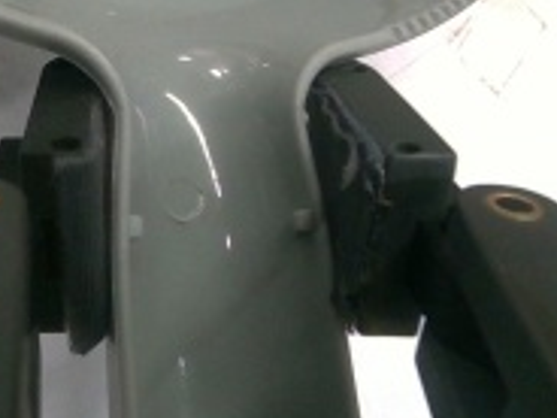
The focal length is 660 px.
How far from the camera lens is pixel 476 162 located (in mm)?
209

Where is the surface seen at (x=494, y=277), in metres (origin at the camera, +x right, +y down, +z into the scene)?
(0.021, 0.007, 0.070)

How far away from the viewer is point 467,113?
21.4 centimetres

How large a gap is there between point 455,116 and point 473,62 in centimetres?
2.3

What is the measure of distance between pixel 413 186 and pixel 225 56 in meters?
0.035

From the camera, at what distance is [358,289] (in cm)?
8.3

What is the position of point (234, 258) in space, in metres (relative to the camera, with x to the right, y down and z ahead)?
(-0.006, 0.006, 0.087)

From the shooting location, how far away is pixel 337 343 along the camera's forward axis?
0.278 feet

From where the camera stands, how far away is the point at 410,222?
3.20 inches

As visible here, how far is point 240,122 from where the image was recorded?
0.093m

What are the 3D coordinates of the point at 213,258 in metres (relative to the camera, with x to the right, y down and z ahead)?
(-0.009, 0.006, 0.086)

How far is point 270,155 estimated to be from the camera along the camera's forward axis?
0.092 m

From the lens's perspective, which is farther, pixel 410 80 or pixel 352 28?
pixel 410 80

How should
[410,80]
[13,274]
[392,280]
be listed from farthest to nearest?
1. [410,80]
2. [392,280]
3. [13,274]

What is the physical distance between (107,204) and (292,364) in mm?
30

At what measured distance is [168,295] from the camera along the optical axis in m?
0.083

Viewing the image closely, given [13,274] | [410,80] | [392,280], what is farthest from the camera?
[410,80]

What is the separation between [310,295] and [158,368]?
21 millimetres

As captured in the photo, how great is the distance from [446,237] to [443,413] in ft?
0.066

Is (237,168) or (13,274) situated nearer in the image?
(13,274)

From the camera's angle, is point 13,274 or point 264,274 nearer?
point 13,274

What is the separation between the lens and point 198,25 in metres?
0.104

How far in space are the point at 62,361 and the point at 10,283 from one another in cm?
8.2
